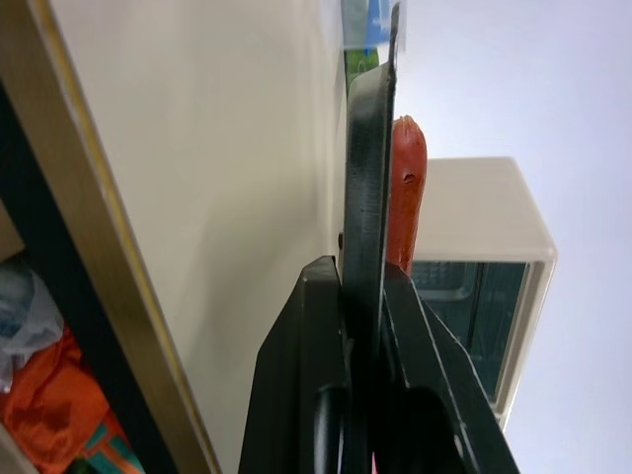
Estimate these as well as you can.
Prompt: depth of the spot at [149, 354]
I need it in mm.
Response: ~100mm

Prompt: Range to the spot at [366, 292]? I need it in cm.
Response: ~6.5cm

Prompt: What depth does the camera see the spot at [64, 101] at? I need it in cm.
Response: ~7.2cm

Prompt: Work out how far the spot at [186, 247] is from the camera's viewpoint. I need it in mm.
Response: ~103mm

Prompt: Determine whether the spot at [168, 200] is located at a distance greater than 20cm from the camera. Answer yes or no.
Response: no

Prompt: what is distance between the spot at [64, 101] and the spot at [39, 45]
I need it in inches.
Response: ~0.4in

